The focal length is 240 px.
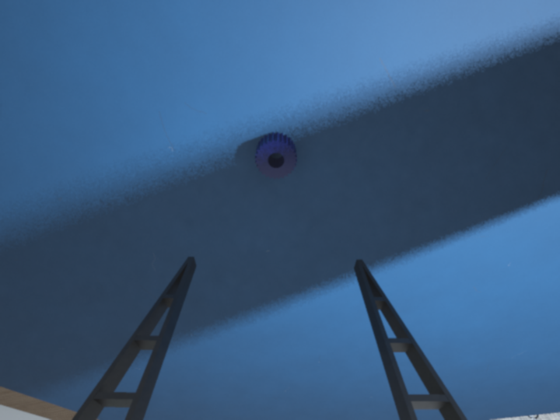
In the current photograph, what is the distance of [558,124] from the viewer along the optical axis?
0.457 ft

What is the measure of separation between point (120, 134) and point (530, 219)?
289mm

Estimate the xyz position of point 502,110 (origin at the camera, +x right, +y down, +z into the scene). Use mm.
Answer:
(124, -55, 134)

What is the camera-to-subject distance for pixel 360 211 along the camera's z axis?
0.575ft

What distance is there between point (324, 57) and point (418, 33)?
0.144ft

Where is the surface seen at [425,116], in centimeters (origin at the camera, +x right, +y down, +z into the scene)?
(8.2, -5.3, 13.6)

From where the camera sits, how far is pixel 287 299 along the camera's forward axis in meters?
0.24

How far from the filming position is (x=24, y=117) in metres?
0.13

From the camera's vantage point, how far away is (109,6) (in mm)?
107

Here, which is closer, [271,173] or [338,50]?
[338,50]

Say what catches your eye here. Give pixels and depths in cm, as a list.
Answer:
- gear (273, 163): 14.3 cm

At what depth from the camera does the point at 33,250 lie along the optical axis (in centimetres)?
19.7

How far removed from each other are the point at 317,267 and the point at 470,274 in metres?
0.14

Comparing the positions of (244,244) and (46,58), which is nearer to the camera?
(46,58)

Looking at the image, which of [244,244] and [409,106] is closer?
[409,106]

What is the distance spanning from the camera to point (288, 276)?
21.9cm

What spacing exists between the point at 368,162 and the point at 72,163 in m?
0.19

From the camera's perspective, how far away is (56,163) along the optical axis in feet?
0.50
